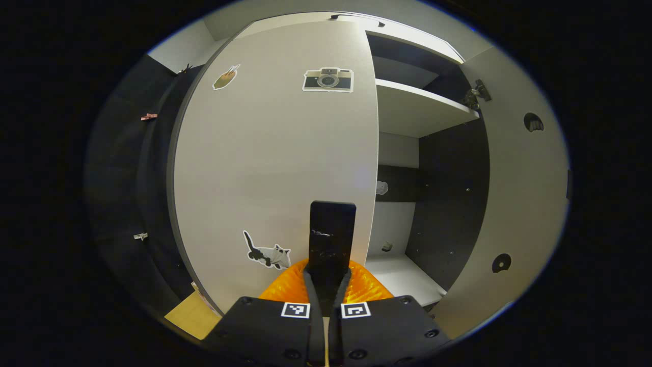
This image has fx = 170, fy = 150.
Between the spot at (307,295) and the spot at (309,118), the one that comes first in depth is the spot at (307,295).
From the lens, the spot at (215,189) is about 148 millimeters away.
In terms of distance to the camera, between the spot at (347,264) and the spot at (231,111) the larger belongs to the spot at (231,111).
The estimated depth of the spot at (274,173) from the camera is 148 millimeters.
